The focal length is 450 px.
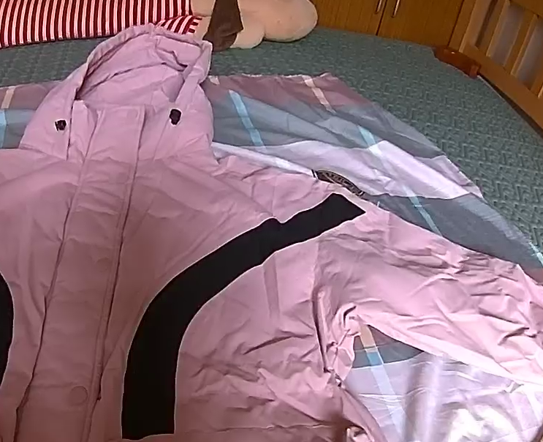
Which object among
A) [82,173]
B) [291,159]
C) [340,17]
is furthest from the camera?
[340,17]

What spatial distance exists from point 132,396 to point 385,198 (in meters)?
0.452

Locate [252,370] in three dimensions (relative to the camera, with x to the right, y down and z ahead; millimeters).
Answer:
(-14, 122, 353)

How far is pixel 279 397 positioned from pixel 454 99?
99.9 cm

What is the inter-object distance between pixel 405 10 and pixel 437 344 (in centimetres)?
128.9

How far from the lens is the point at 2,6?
2.723 ft

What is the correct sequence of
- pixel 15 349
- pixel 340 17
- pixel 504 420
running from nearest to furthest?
pixel 15 349 < pixel 504 420 < pixel 340 17

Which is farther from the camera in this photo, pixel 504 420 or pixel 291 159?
pixel 291 159

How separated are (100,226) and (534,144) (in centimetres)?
106.0

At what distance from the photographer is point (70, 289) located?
1.279 ft

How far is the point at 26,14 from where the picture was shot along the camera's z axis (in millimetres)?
859

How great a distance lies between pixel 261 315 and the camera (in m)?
0.405

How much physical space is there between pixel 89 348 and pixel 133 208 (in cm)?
18.8

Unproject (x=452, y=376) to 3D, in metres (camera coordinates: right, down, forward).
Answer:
(0.194, 0.151, 0.423)

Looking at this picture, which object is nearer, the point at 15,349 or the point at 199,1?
the point at 15,349

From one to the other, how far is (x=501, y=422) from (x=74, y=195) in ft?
1.753

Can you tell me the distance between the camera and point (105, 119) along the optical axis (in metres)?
0.548

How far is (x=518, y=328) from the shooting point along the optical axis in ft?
1.447

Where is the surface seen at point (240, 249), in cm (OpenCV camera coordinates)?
(-3.2, 3.0, 46.1)

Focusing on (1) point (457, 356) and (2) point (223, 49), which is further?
(2) point (223, 49)

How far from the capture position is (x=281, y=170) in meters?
0.585

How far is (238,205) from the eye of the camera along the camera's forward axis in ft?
1.646

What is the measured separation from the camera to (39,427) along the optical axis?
276 millimetres
